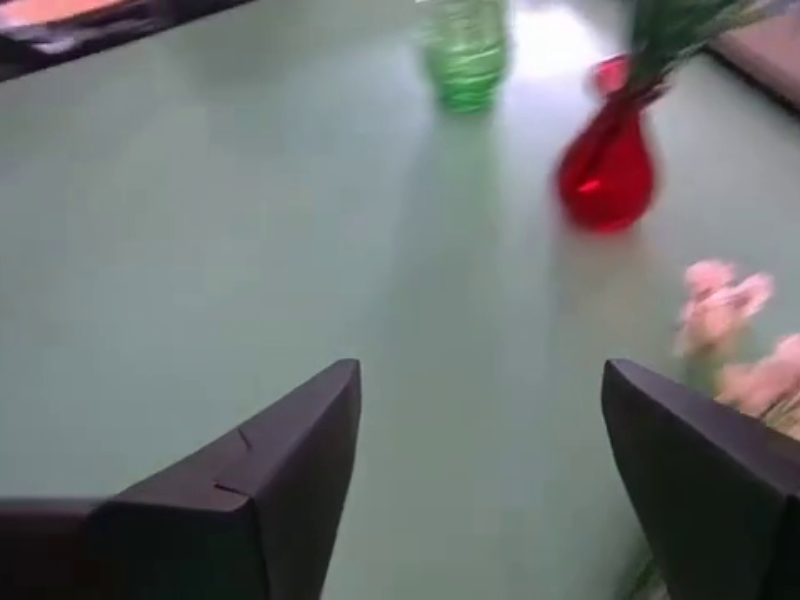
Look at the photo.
Input: If the green vase @ (464, 32) slid into the red vase @ (607, 165), which way would the red vase @ (607, 165) get knocked from the camera's view, left or right?
Options: right | left
Output: right
Input: Swiping the red vase @ (607, 165) away from the gripper: right or left, from the camera's view?
Options: right | left
Output: right
